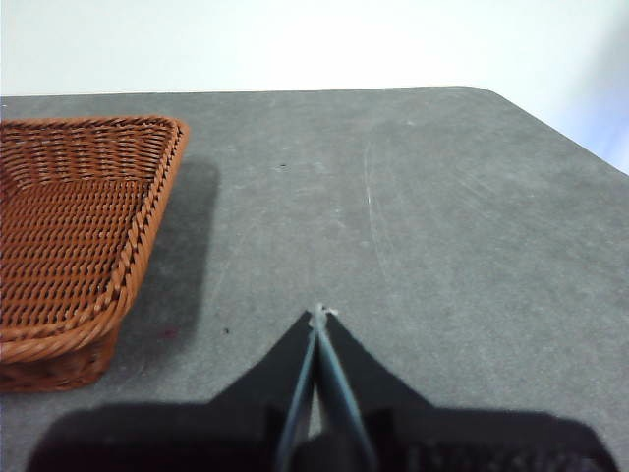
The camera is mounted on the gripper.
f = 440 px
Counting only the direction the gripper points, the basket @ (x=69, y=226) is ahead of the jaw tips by 0.220 m.
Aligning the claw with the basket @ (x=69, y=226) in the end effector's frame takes 0.202 m left and 0.051 m down.
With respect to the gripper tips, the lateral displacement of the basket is 0.202 m left.
